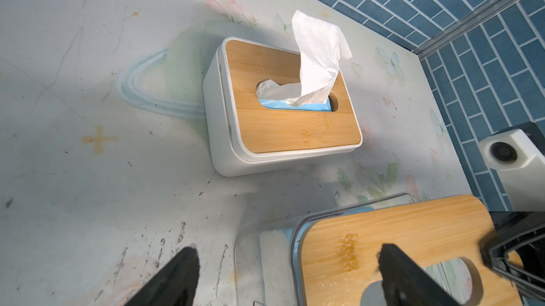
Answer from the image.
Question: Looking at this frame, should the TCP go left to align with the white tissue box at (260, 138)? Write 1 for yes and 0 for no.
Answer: 1

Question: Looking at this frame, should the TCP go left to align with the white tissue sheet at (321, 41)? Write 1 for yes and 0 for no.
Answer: 0

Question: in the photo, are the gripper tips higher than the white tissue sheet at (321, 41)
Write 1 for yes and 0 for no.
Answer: 0.

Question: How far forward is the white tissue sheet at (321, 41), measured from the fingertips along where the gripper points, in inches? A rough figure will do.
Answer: 5 inches or so.

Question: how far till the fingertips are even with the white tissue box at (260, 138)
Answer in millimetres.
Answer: About 110 millimetres.

